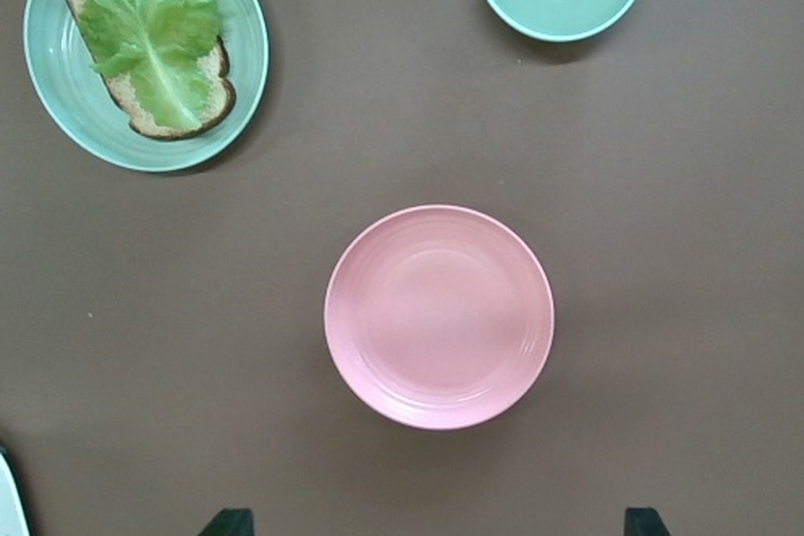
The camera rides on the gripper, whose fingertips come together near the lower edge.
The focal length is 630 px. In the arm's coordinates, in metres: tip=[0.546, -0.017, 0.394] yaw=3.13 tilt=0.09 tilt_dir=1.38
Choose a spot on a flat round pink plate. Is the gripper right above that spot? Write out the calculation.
Flat round pink plate: at (439, 314)
Going straight down, the gripper lands at: (476, 275)
Gap right in the image ≈ -0.034 m
Gap up in the image ≈ -0.034 m
Image right, in the arm's axes = (cos(yaw), sin(yaw)) = (cos(3.13), sin(3.13)) = (-1.000, 0.012)
Image up, in the arm's axes = (-sin(yaw), cos(yaw)) = (-0.012, -1.000)
Move = gap right × image right + gap up × image up = -0.034 × (-1.000, 0.012) + (-0.034) × (-0.012, -1.000) = (0.034, 0.034) m
Target = tip + move = (0.546, -0.017) + (0.034, 0.034) = (0.580, 0.017) m
Distance to move = √(0.034² + 0.034²) = 0.048 m
Lined up (within 0.02 m)? 0.048 ≥ 0.02, so no
